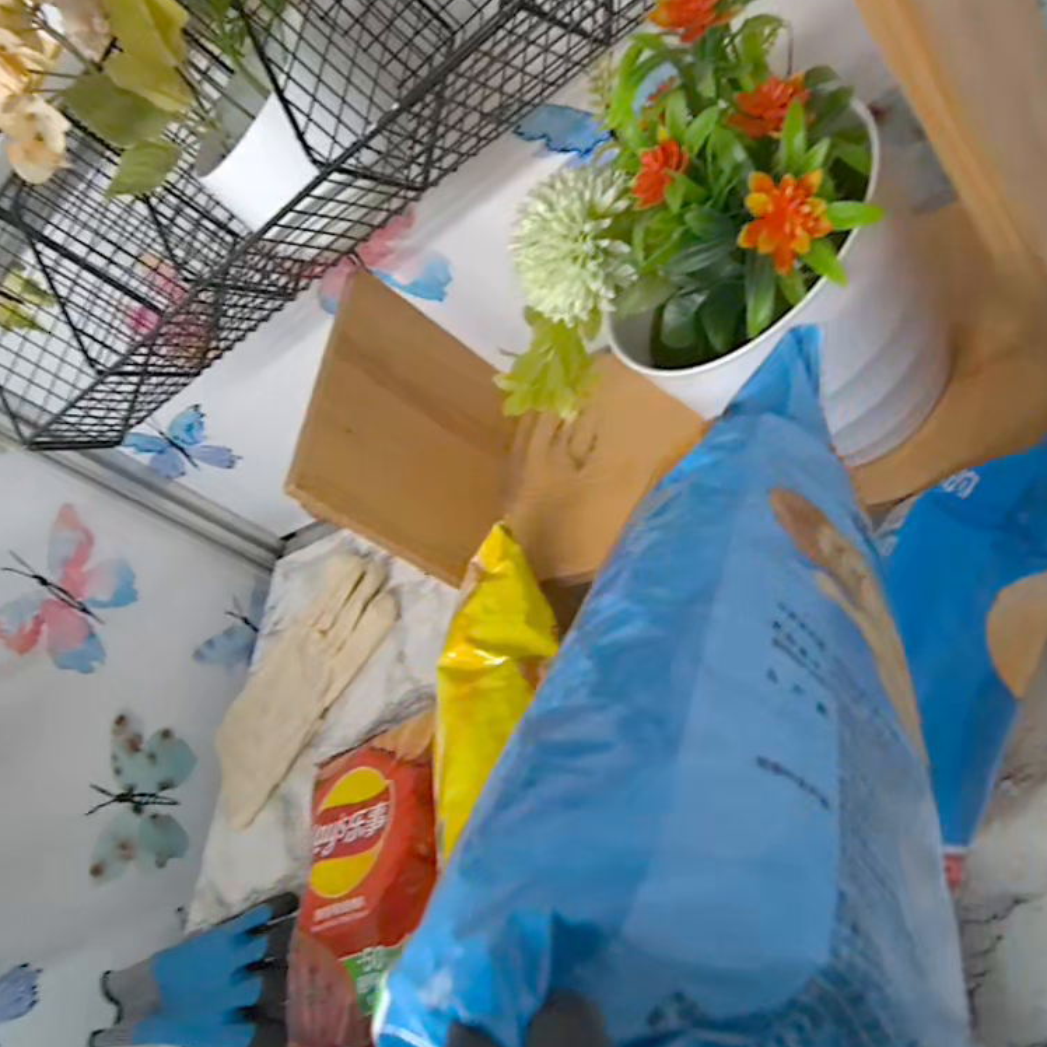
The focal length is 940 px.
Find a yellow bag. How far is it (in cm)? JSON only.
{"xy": [506, 623], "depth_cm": 49.8}
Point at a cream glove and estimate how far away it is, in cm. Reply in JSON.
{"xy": [310, 658], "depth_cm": 84.6}
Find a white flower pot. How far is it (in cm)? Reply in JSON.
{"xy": [878, 319], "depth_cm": 35.9}
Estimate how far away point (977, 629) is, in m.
0.315
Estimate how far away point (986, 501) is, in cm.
32.3
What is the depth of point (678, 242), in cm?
37.2
